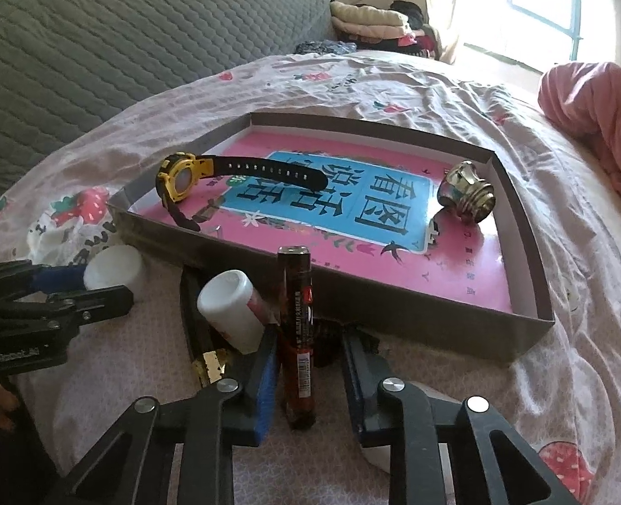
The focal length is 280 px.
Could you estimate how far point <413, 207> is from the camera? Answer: Approximately 20.6 cm.
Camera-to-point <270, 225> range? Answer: Approximately 19.2 cm.
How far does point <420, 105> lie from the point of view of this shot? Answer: Approximately 43.2 cm.
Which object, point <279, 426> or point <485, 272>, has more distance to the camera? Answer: Point <485, 272>.
